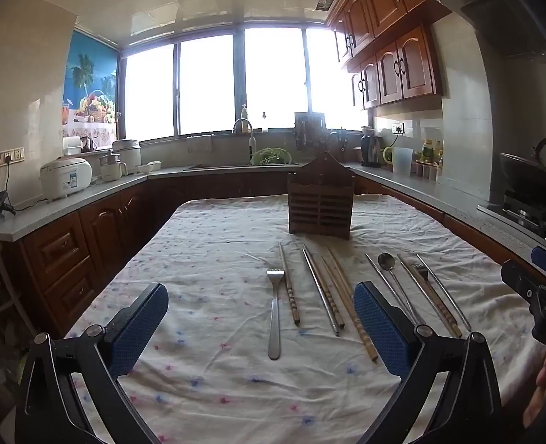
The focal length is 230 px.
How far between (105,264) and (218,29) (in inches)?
92.70

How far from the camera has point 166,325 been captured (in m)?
0.241

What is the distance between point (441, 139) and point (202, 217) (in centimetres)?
145.7

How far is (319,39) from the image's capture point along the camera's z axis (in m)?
1.764

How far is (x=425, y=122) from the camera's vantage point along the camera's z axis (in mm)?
1223

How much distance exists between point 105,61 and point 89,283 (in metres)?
2.185

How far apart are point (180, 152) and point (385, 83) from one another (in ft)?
6.003

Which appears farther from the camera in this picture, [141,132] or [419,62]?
[141,132]

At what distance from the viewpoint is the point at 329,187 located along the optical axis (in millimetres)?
471

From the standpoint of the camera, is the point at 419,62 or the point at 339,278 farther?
the point at 419,62

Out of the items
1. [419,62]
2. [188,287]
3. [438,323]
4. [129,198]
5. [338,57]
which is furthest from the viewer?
[338,57]

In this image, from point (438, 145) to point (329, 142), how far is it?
3.023 feet

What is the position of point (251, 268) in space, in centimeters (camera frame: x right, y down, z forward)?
(-3.7, 8.0, 38.3)

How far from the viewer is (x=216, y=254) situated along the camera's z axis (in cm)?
42.8

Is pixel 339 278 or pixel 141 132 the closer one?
pixel 339 278

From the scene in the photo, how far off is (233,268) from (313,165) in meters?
0.312

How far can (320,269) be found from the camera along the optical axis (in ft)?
1.233

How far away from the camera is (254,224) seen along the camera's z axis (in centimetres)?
58.5

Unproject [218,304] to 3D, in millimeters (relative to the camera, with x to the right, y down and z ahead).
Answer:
(-74, 114, 291)

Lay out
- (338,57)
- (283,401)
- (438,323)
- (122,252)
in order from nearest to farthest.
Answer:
(283,401) → (438,323) → (122,252) → (338,57)

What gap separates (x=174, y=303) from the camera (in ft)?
0.942

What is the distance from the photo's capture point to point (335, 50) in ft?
5.465

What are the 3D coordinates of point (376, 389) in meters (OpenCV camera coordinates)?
(0.102, 0.160, 0.155)
